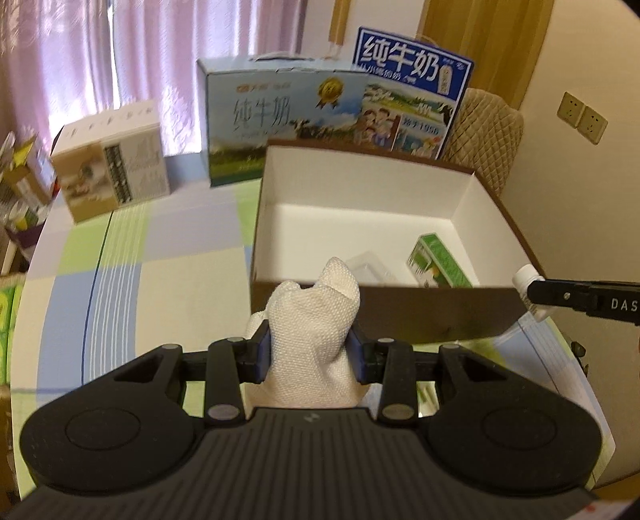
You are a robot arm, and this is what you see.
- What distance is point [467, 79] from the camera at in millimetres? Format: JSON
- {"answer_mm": 441}
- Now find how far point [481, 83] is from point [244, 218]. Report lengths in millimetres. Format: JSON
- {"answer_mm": 732}
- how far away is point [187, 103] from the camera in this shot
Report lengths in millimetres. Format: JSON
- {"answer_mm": 1183}
